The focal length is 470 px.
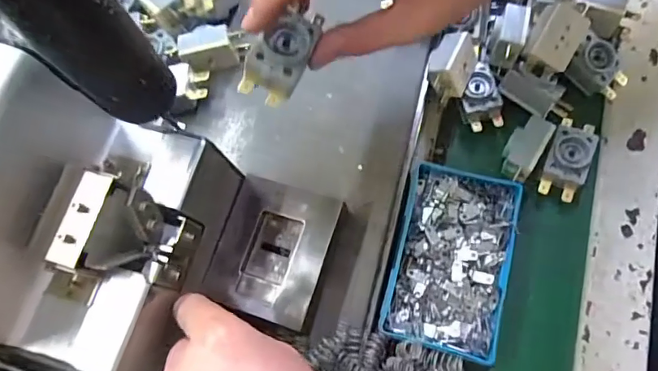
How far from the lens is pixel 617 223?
31.2 centimetres

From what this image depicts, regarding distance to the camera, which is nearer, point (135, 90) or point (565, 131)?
point (135, 90)

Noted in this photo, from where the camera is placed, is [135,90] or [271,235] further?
[271,235]

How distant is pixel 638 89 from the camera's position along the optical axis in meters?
0.337

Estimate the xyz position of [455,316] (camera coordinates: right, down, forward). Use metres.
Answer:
(0.080, 0.082, 0.298)

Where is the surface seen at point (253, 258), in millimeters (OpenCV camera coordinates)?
(-47, 45, 290)

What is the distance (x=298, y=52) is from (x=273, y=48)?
0.041ft

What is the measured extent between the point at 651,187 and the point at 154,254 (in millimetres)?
315

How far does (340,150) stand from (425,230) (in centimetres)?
7.8

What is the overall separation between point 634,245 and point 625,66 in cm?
13.2

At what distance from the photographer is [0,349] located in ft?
0.720

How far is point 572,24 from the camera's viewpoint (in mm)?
312

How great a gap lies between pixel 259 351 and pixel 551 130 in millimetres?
235

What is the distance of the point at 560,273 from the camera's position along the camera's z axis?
1.081 feet

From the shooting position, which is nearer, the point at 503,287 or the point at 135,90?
the point at 135,90

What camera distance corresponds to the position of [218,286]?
0.276 meters

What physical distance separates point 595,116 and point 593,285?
0.119 metres

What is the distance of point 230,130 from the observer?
339 millimetres

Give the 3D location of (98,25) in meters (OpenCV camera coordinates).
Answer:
(-0.087, -0.060, 0.178)

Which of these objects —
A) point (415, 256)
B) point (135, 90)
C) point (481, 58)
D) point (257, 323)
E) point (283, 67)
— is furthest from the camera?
point (481, 58)

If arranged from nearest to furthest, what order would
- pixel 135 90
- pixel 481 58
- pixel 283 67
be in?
pixel 135 90 → pixel 283 67 → pixel 481 58

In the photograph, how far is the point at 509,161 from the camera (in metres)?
0.316

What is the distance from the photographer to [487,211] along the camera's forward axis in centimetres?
30.8
